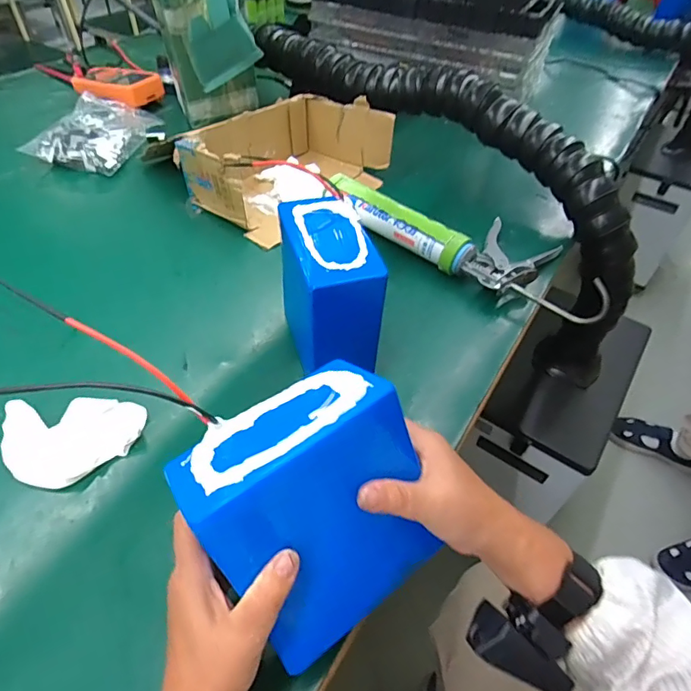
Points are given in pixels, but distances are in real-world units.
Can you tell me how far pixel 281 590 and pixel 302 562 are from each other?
0.022 meters

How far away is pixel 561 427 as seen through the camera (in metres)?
0.846

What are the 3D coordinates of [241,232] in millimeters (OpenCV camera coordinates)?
(-150, -163, 682)

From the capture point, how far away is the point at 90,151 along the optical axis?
2.532 ft

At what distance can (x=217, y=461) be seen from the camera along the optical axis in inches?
11.16

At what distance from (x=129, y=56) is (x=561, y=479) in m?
1.291

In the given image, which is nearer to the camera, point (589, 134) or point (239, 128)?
point (239, 128)

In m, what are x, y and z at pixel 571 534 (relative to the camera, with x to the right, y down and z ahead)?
(0.588, 0.492, 1.235)

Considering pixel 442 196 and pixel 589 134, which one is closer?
pixel 442 196

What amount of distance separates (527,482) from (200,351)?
661 mm

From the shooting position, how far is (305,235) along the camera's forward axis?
439 millimetres

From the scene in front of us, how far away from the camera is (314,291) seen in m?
0.396

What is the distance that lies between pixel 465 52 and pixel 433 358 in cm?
67.7

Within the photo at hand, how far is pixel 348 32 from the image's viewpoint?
38.78 inches

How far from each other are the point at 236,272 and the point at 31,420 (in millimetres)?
296

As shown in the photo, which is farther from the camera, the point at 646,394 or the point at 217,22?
the point at 646,394

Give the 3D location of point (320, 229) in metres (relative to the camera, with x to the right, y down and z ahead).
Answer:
(-0.024, -0.109, 0.449)

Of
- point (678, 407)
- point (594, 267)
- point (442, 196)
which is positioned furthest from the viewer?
point (678, 407)

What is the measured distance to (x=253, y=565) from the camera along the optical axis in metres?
0.267

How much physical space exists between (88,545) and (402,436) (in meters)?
0.282

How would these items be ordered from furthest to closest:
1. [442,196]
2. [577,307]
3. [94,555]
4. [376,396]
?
[442,196], [577,307], [94,555], [376,396]

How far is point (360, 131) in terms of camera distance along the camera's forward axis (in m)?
0.766

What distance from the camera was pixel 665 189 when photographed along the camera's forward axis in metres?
1.400
